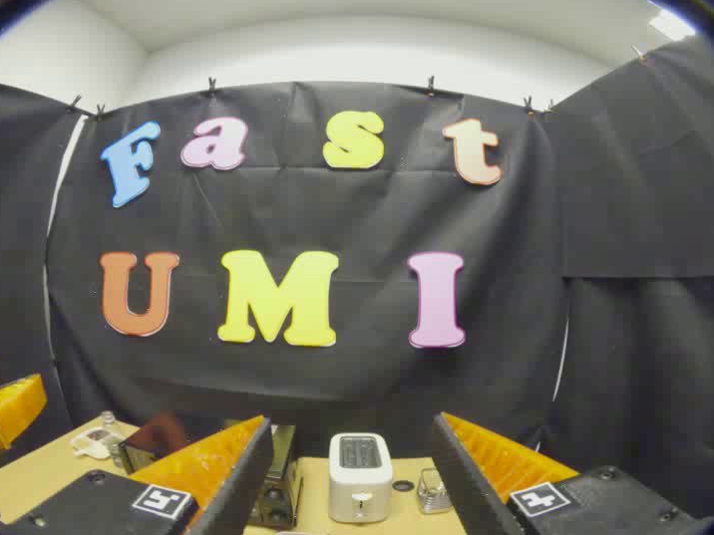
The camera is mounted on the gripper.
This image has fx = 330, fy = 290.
Which is farther from the spot the photo was taken from, the oven at column 278, row 483 or point column 447, row 369? Tell me briefly.
Answer:
Point column 447, row 369 is farther.
Distance of the white toaster at column 359, row 477 from the lens? Tell me briefly.
Answer:
Depth: 46.0 cm.
Which one's further back, point column 292, row 61 or point column 208, row 217? Tell me briefly.
Answer:
Point column 292, row 61 is further away.
How far does the oven at column 278, row 483 sit from the white toaster at column 359, row 477? Tell me briefly.
Answer:
Estimated: 15.2 cm.
Estimate how far from the lens point column 130, row 119 is. Tell me briefly.
Answer:
It's 86.2 cm away.
Estimate how far from the lens point column 366, row 430 is. Tell me briefly.
Answer:
82.5 cm or so.
Find the depth of point column 333, row 225. Tell me briefly.
Answer:
Maybe 90.8 cm.
So how far away from us is point column 352, row 397 in this picture? Tell me briefly.
Answer:
About 83.9 cm from the camera.
